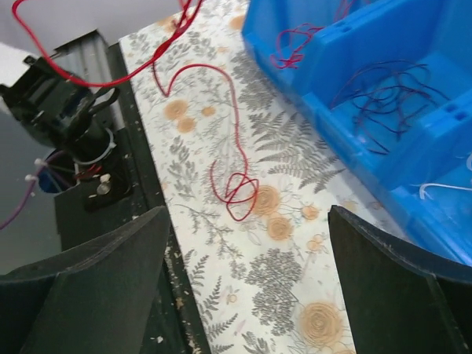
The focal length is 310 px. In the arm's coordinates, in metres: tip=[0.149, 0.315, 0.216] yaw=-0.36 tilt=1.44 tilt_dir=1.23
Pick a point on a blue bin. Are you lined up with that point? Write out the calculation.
Blue bin: at (437, 24)
Spot straight below the gripper: (287, 296)
Error right in the picture ≈ 0.218 m
Error up in the picture ≈ 0.309 m
Picture right, in the arm's axes = (cos(yaw), sin(yaw)) = (cos(-0.36), sin(-0.36)) = (0.936, -0.352)
Picture up, in the arm's axes = (-sin(yaw), cos(yaw)) = (0.352, 0.936)
Move = error right * picture right + error up * picture up = 0.218 * (0.936, -0.352) + 0.309 * (0.352, 0.936) = (0.313, 0.212) m
Goal = tip + move = (0.149, 0.315) + (0.313, 0.212) = (0.462, 0.527) m
Length of the move = sqrt(0.313^2 + 0.212^2) = 0.378 m
Lined up (within 0.02 m)? 0.378 >= 0.02, so no
